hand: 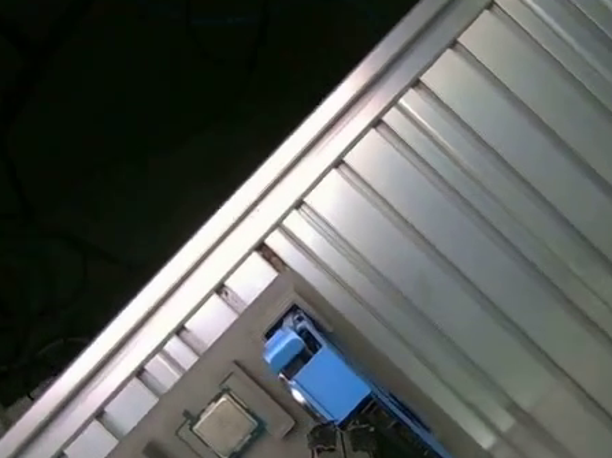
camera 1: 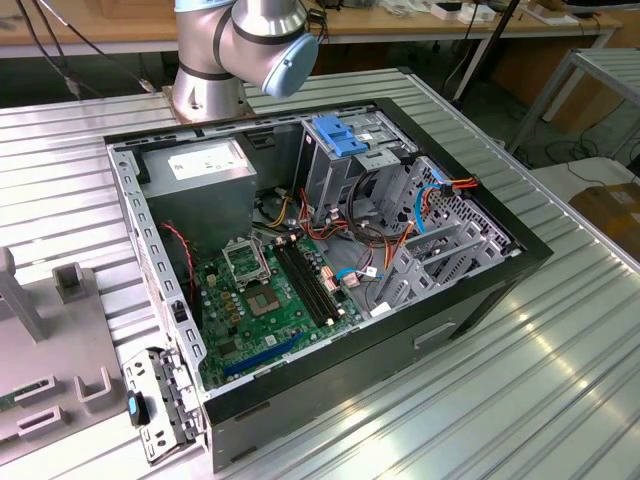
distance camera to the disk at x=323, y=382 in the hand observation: 21 centimetres
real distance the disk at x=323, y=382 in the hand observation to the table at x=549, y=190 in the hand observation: 25 centimetres
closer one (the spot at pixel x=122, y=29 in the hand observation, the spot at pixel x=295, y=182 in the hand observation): the spot at pixel x=295, y=182 in the hand observation
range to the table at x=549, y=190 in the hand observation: 38 centimetres
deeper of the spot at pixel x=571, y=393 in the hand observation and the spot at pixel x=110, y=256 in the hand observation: the spot at pixel x=110, y=256 in the hand observation
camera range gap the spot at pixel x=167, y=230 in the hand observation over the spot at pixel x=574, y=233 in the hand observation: 80 centimetres
